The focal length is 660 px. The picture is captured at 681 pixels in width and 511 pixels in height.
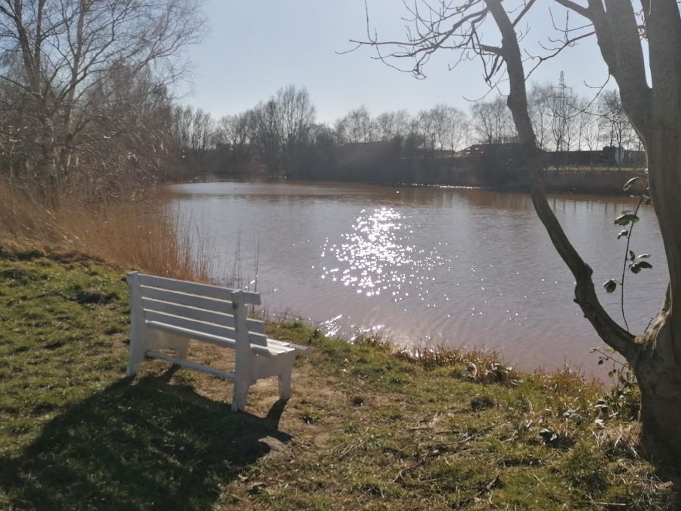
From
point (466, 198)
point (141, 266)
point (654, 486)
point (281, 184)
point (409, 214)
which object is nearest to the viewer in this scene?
point (654, 486)

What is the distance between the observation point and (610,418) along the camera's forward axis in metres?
4.37

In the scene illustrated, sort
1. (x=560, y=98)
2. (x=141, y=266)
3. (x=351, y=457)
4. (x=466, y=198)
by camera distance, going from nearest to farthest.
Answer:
(x=351, y=457), (x=560, y=98), (x=141, y=266), (x=466, y=198)

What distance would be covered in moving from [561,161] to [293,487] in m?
55.0

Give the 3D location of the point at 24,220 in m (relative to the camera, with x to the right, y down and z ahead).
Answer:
(-6.20, -0.70, 13.14)

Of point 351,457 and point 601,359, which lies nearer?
point 351,457

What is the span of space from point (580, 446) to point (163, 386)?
295 cm

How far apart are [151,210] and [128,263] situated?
3791 millimetres

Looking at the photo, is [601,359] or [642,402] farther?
[601,359]

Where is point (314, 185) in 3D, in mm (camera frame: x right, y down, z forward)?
(-2495, -6855, 64645)

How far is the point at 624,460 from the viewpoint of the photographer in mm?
3548

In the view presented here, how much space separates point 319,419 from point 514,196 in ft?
138

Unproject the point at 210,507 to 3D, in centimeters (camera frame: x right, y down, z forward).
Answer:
(-64, 123, 328)

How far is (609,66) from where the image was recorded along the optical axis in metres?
3.68

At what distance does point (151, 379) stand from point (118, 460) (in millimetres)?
1446

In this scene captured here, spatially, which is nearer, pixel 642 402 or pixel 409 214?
pixel 642 402

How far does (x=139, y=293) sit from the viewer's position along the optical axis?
508 centimetres

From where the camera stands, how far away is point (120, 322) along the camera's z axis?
6991mm

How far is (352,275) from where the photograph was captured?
51.6 ft

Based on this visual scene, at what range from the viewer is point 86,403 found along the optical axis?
180 inches

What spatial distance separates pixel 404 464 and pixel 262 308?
26.7ft

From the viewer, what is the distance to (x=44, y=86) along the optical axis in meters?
16.4

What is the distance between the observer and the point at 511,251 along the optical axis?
1902 cm
